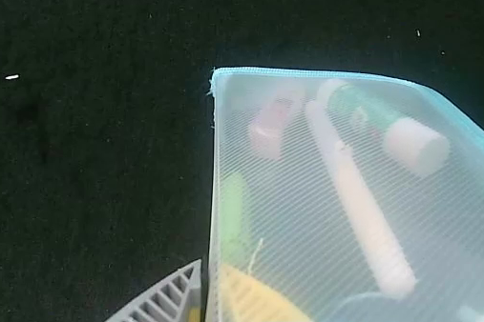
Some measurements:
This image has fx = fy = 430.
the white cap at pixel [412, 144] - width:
34 millimeters.
